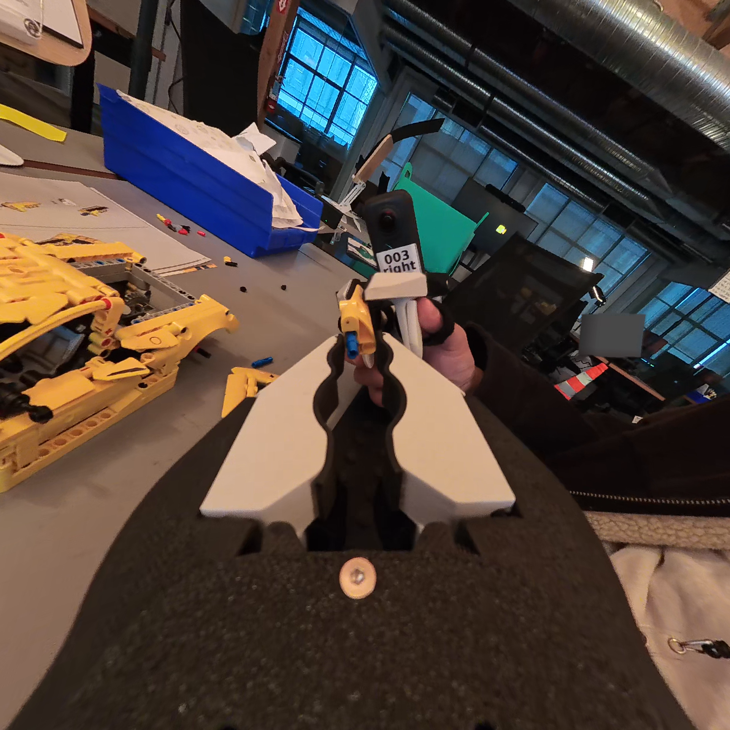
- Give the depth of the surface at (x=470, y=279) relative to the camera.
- 1341 millimeters
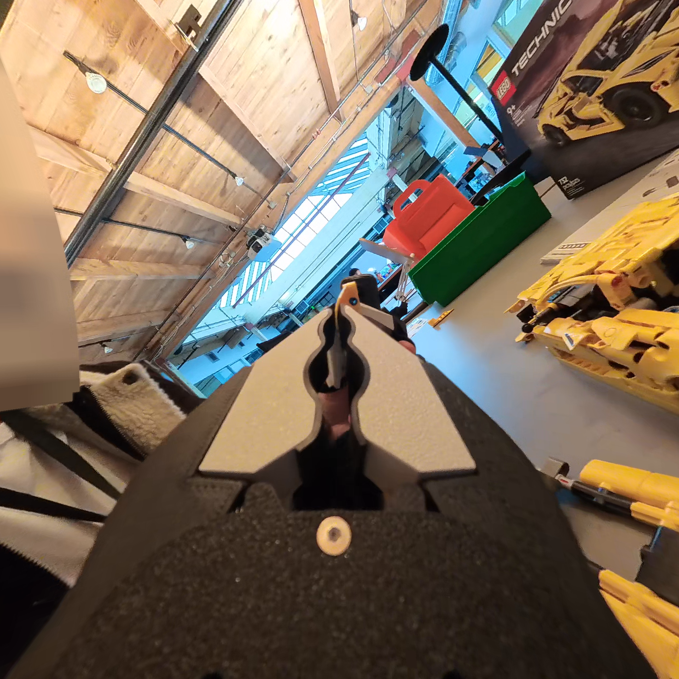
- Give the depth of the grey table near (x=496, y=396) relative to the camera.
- 258 millimeters
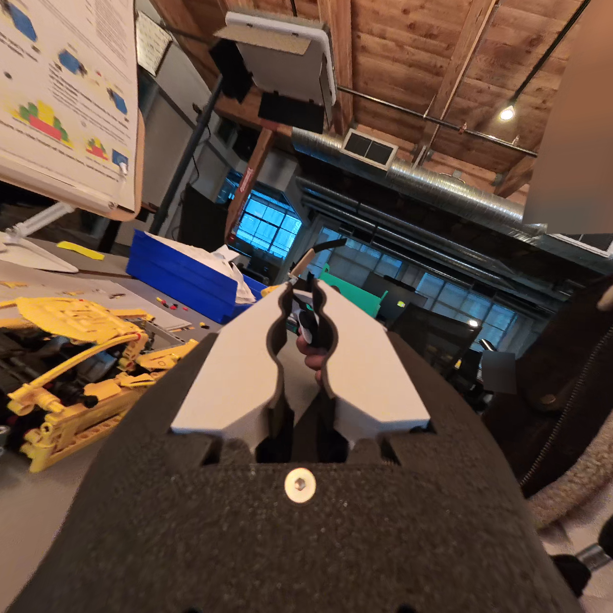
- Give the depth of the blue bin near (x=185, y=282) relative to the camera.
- 563 millimeters
